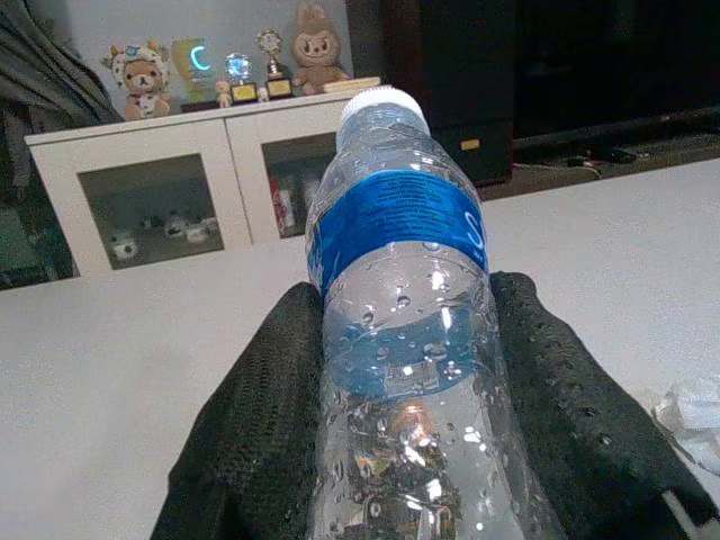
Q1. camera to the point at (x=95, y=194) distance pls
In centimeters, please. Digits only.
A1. 94.8

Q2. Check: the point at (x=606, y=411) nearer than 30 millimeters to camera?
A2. no

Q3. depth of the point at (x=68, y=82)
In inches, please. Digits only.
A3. 43.6

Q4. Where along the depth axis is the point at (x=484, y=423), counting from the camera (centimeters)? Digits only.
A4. 6.8

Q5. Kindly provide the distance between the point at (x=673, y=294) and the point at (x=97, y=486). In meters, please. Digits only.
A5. 0.433

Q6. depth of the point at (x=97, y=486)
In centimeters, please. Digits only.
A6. 26.4

